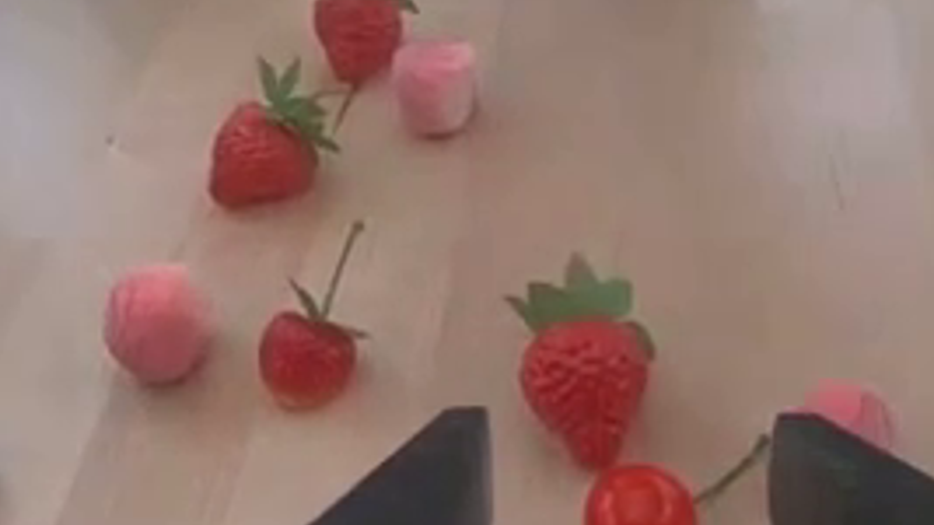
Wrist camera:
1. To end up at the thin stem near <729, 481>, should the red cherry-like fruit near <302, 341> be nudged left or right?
right
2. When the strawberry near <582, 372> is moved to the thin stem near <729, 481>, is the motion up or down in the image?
down
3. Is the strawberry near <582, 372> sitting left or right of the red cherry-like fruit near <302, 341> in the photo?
right
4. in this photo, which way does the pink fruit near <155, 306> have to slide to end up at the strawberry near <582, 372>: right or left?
right
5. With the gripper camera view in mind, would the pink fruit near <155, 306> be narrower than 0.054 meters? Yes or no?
yes
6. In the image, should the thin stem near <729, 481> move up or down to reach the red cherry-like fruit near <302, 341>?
up
